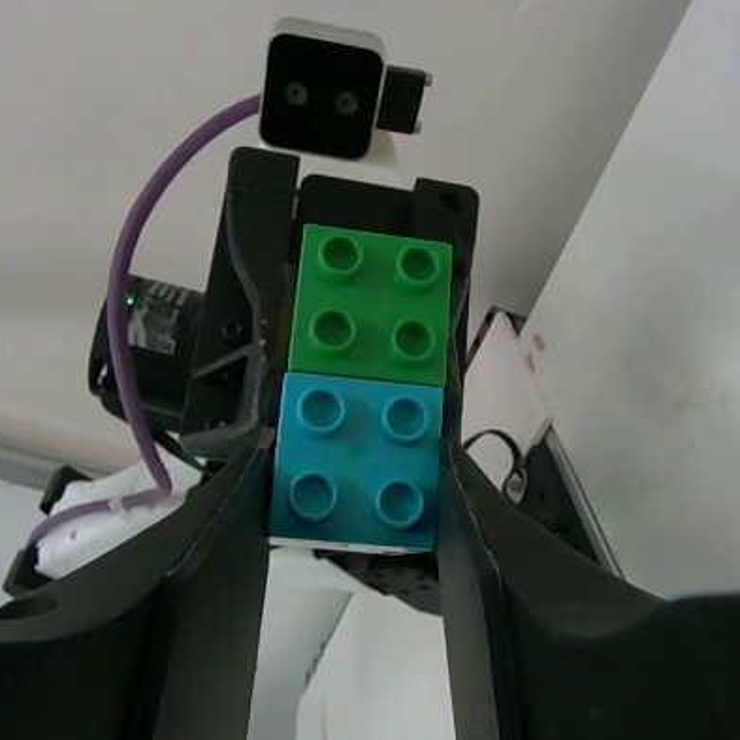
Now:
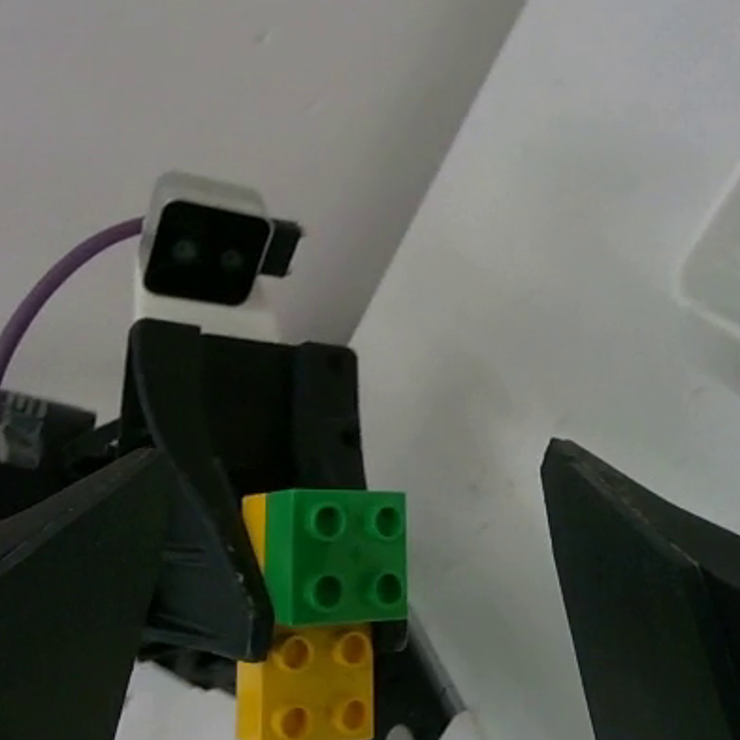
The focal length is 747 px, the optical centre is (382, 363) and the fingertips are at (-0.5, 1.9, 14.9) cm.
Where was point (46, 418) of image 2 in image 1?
[183, 307]
